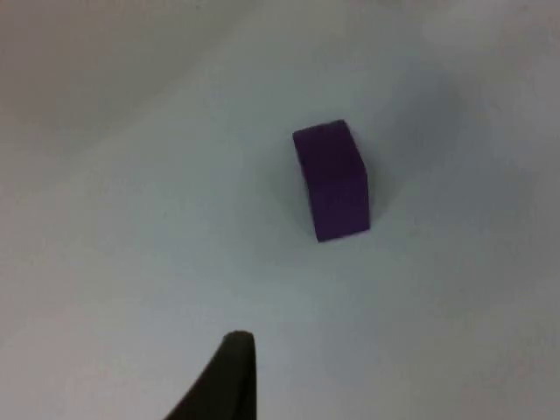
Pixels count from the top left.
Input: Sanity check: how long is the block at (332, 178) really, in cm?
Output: 6.1 centimetres
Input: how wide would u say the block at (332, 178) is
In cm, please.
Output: 2.8 centimetres
